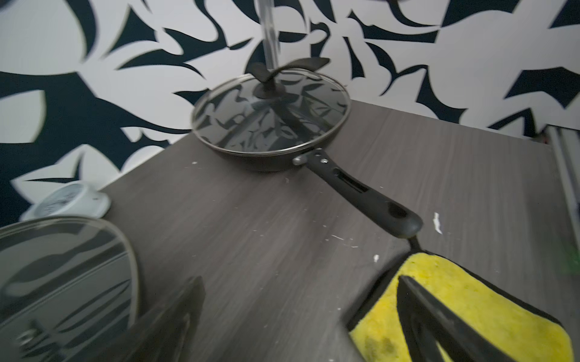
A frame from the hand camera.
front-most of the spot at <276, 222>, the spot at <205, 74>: spot at <276, 222>
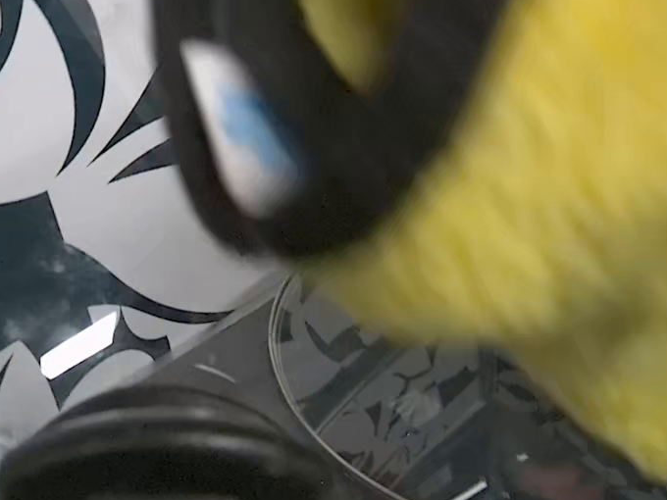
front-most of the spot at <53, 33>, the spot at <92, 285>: spot at <53, 33>
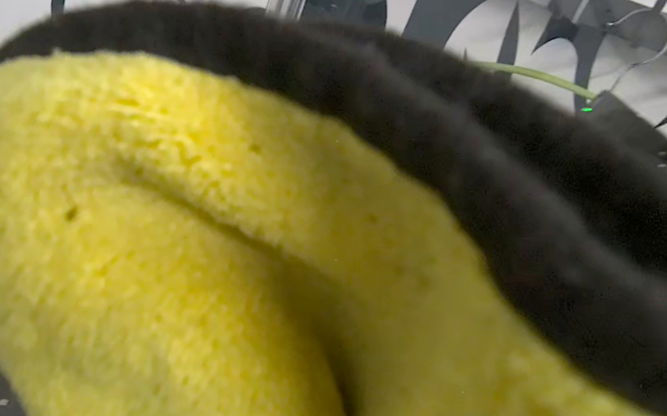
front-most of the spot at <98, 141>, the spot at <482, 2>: spot at <98, 141>
